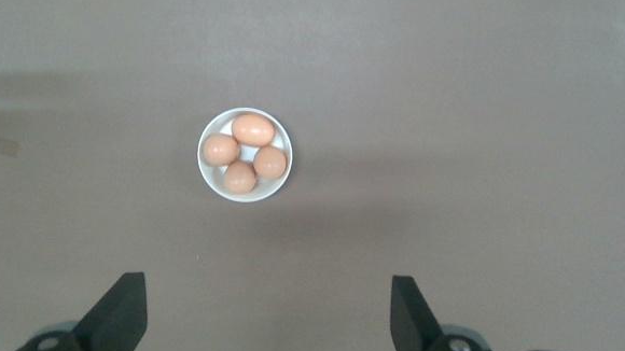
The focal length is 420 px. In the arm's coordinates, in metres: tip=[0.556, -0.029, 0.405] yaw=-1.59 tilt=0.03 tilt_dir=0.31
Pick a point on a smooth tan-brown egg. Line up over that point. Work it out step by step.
Smooth tan-brown egg: at (269, 158)
Spot straight below the gripper: (291, 155)
Offset right in the picture ~ -0.027 m
Offset up in the picture ~ -0.004 m
Picture right, in the arm's axes = (cos(yaw), sin(yaw)) = (cos(-1.59), sin(-1.59)) = (-0.019, -1.000)
Picture up, in the arm's axes = (-sin(yaw), cos(yaw)) = (1.000, -0.019)
Move = offset right * picture right + offset up * picture up = -0.027 * (-0.019, -1.000) + (-0.004) * (1.000, -0.019) = (-0.003, 0.027) m
New position = tip + move = (0.556, -0.029) + (-0.003, 0.027) = (0.553, -0.002) m
Length of the move = sqrt((-0.003)**2 + 0.027**2) = 0.027 m
Lined up before the move (within 0.02 m)? 0.027 >= 0.02, so no
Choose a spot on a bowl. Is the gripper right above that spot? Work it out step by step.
Bowl: at (267, 186)
Spot straight below the gripper: (291, 155)
Offset right in the picture ~ -0.031 m
Offset up in the picture ~ -0.042 m
Picture right, in the arm's axes = (cos(yaw), sin(yaw)) = (cos(-1.59), sin(-1.59)) = (-0.019, -1.000)
Picture up, in the arm's axes = (-sin(yaw), cos(yaw)) = (1.000, -0.019)
Move = offset right * picture right + offset up * picture up = -0.031 * (-0.019, -1.000) + (-0.042) * (1.000, -0.019) = (-0.041, 0.032) m
New position = tip + move = (0.556, -0.029) + (-0.041, 0.032) = (0.515, 0.003) m
Length of the move = sqrt((-0.041)**2 + 0.032**2) = 0.052 m
Lined up (within 0.02 m)? 0.052 >= 0.02, so no
